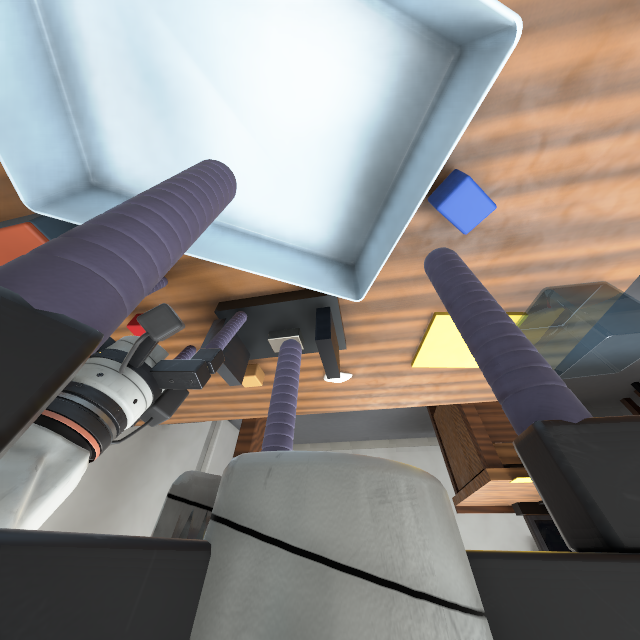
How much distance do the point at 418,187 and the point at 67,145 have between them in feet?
1.007

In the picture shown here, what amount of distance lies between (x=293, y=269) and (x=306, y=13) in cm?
18.3

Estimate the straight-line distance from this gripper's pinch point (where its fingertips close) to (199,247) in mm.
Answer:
150

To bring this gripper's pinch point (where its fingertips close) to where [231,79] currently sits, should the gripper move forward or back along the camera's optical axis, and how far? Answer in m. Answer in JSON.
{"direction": "forward", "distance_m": 0.045}

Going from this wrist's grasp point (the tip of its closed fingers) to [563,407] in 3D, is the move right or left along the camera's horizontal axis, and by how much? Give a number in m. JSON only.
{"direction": "right", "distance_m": 0.062}

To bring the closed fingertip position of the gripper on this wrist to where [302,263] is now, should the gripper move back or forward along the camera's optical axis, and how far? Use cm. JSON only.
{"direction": "forward", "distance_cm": 12.5}

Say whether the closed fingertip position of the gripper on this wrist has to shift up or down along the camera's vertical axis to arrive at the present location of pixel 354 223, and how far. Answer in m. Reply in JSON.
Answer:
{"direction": "up", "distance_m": 0.082}

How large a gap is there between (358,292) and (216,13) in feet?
0.778

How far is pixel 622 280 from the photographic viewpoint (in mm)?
313

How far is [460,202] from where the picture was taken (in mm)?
219

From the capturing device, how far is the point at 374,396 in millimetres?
549

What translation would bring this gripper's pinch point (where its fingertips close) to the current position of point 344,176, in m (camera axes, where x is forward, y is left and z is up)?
(0.091, -0.025, 0.116)

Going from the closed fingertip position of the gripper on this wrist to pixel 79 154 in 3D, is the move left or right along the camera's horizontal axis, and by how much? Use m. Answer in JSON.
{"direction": "left", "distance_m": 0.226}

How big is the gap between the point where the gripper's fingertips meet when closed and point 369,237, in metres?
0.157

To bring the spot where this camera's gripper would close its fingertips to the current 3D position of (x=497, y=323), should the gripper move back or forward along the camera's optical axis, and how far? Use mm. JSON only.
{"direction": "back", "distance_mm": 59}

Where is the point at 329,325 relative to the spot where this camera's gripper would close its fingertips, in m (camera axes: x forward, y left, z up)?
(0.159, -0.013, -0.035)

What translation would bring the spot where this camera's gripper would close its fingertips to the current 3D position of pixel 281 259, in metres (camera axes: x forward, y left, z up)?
(0.117, 0.042, 0.039)

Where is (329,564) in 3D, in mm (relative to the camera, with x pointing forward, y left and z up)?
(29, -1, -31)

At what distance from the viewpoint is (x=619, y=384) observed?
190.6cm

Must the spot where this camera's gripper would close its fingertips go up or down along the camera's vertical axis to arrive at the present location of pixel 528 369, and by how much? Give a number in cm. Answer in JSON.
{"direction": "down", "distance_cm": 4.2}
